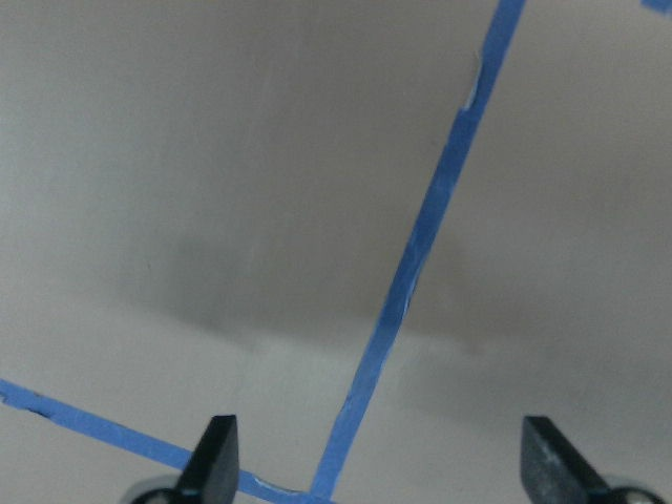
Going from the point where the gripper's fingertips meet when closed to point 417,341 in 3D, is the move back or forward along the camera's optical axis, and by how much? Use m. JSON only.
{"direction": "forward", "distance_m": 0.045}

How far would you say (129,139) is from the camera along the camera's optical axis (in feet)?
0.642

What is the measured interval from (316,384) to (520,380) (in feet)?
0.285

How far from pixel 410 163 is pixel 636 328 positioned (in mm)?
119

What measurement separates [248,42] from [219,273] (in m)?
0.093

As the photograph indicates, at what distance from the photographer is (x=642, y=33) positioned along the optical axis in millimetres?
188

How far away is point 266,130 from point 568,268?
5.34 inches

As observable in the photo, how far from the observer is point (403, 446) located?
213 mm

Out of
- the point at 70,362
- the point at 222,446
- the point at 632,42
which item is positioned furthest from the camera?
the point at 70,362

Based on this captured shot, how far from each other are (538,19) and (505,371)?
0.466ft

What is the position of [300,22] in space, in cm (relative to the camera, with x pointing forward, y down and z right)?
(18.9, -9.0, -1.5)

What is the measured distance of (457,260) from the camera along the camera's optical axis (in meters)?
0.200

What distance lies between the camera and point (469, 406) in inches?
8.26

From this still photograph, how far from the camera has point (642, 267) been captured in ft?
0.659

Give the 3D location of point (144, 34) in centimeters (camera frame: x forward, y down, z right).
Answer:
(19.0, -8.6, -7.6)

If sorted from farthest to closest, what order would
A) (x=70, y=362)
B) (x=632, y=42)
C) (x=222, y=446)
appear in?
(x=70, y=362)
(x=632, y=42)
(x=222, y=446)

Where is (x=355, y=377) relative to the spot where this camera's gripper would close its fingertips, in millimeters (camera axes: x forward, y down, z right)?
(48, -5, -5)

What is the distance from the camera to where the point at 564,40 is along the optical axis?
0.618 ft

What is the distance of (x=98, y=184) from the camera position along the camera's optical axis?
0.198 m

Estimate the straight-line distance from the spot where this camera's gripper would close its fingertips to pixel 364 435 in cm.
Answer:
5.6

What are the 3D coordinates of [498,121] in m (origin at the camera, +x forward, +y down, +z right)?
(0.193, -0.052, 0.063)

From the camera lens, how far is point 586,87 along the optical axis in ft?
0.626

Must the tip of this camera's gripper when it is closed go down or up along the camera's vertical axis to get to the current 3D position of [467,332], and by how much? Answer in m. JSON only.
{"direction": "up", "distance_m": 0.025}

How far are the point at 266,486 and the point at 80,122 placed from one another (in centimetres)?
17.3

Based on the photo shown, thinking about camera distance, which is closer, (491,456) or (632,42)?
(632,42)

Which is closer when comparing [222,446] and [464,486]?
[222,446]

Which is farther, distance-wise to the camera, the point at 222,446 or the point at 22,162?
the point at 22,162
